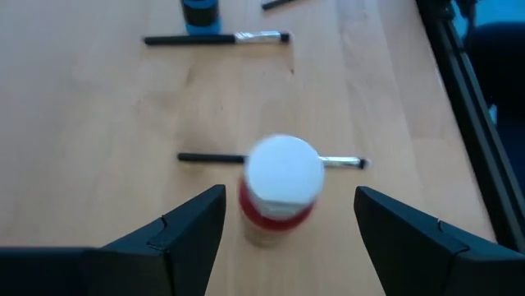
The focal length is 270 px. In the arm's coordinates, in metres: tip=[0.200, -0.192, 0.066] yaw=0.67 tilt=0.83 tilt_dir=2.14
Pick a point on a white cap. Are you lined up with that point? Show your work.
White cap: pixel (283, 168)
Going straight down, the gripper lands at: (289, 197)
Gap right in the picture ≈ -0.006 m
Gap up in the picture ≈ 0.004 m
Picture right, in the arm's axes = (cos(yaw), sin(yaw)) = (cos(0.67), sin(0.67)) = (0.784, 0.621)
Picture up, in the arm's axes = (-sin(yaw), cos(yaw)) = (-0.621, 0.784)
Move = gap right × picture right + gap up × picture up = -0.006 × (0.784, 0.621) + 0.004 × (-0.621, 0.784) = (-0.007, -0.001) m
New position = tip + move = (0.200, -0.192) + (-0.007, -0.001) = (0.193, -0.193) m
Length of the move = √((-0.007)² + (-0.001)²) = 0.007 m
Lined up (within 0.02 m)? 0.007 < 0.02, so yes
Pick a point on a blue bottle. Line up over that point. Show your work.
Blue bottle: pixel (203, 16)
Going straight down, the gripper lands at: (289, 197)
Gap right in the picture ≈ -0.060 m
Gap up in the picture ≈ 0.175 m
Picture right, in the arm's axes = (cos(yaw), sin(yaw)) = (cos(0.67), sin(0.67)) = (0.784, 0.621)
Picture up, in the arm's axes = (-sin(yaw), cos(yaw)) = (-0.621, 0.784)
Move = gap right × picture right + gap up × picture up = -0.060 × (0.784, 0.621) + 0.175 × (-0.621, 0.784) = (-0.156, 0.100) m
New position = tip + move = (0.200, -0.192) + (-0.156, 0.100) = (0.044, -0.092) m
Length of the move = √((-0.156)² + 0.100²) = 0.185 m
Lined up before moving (within 0.02 m)? 0.185 ≥ 0.02, so no
